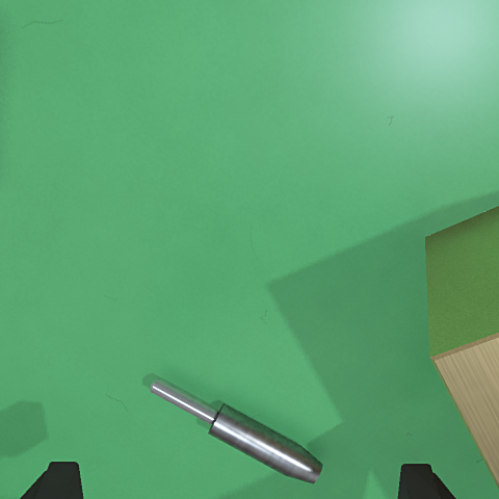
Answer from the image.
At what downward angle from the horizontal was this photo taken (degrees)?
roughly 65°
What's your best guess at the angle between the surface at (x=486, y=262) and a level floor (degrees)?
roughly 90°
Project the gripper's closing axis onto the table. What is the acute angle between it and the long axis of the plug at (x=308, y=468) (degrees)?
roughly 27°
